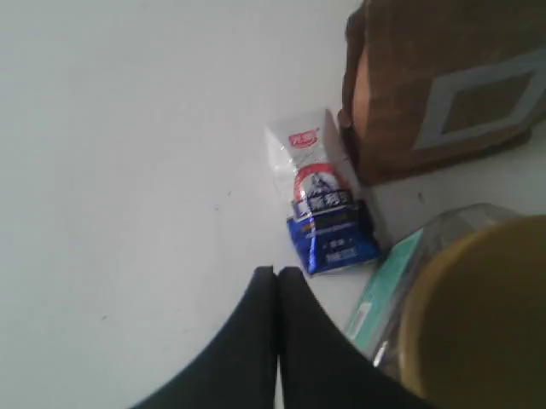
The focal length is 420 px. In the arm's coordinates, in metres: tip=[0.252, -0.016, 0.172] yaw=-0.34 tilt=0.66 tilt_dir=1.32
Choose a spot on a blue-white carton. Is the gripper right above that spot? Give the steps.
Blue-white carton: pixel (322, 204)
Where the gripper would land: (289, 307)
Error right in the picture ≈ 0.022 m
Error up in the picture ≈ 0.058 m
Picture right, in the arm's axes = (cos(yaw), sin(yaw)) = (cos(-0.34), sin(-0.34)) = (0.943, -0.333)
Picture up, in the arm's axes = (-sin(yaw), cos(yaw)) = (0.333, 0.943)
Move = error right · picture right + error up · picture up = 0.022 · (0.943, -0.333) + 0.058 · (0.333, 0.943) = (0.040, 0.047) m
New position = tip + move = (0.252, -0.016) + (0.040, 0.047) = (0.292, 0.031) m
Distance to move = √(0.040² + 0.047²) = 0.062 m
Lined up (within 0.02 m)? 0.062 ≥ 0.02, so no
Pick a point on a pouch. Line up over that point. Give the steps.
Pouch: pixel (444, 84)
Where the gripper would land: (289, 307)
Error right in the picture ≈ 0.077 m
Error up in the picture ≈ 0.101 m
Picture right, in the arm's axes = (cos(yaw), sin(yaw)) = (cos(-0.34), sin(-0.34)) = (0.943, -0.333)
Picture up, in the arm's axes = (-sin(yaw), cos(yaw)) = (0.333, 0.943)
Move = error right · picture right + error up · picture up = 0.077 · (0.943, -0.333) + 0.101 · (0.333, 0.943) = (0.106, 0.070) m
New position = tip + move = (0.252, -0.016) + (0.106, 0.070) = (0.358, 0.054) m
Distance to move = √(0.106² + 0.070²) = 0.127 m
Lined up before the move (within 0.02 m)? 0.127 ≥ 0.02, so no
